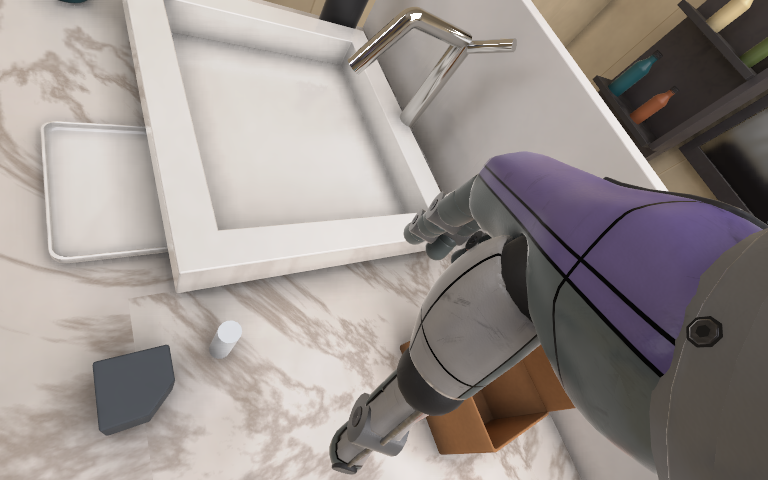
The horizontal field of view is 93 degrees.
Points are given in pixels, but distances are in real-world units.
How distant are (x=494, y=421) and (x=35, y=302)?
0.495 metres

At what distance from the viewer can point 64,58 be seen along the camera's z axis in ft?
1.401

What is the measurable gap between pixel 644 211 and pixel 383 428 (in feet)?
0.326

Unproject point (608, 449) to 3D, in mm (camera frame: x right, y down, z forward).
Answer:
(287, 268, 467)

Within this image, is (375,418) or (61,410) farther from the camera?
(61,410)

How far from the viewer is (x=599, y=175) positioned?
0.440 meters

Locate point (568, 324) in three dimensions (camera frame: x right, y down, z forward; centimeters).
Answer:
(3.2, 1.5, 6.4)

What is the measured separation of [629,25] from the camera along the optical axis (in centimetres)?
180.9

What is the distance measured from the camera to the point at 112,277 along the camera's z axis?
1.138ft

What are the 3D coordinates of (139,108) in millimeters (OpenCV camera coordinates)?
(-296, -159, 443)

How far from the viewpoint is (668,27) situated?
1.688 m

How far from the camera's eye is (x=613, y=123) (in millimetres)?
429

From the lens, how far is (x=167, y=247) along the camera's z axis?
0.372 meters

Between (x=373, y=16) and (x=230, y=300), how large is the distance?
65.6cm

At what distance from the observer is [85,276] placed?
1.105 ft

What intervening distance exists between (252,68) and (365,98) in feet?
0.589

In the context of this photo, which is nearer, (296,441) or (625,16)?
(296,441)

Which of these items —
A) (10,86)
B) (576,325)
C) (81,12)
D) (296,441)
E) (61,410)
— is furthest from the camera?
(81,12)

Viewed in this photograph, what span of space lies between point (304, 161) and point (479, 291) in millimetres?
465

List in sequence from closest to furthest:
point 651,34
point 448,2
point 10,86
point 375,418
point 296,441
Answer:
point 375,418, point 296,441, point 10,86, point 448,2, point 651,34

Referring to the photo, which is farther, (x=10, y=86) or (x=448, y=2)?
(x=448, y=2)

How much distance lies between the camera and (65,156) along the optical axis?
1.225 ft

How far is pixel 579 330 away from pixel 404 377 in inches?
2.34
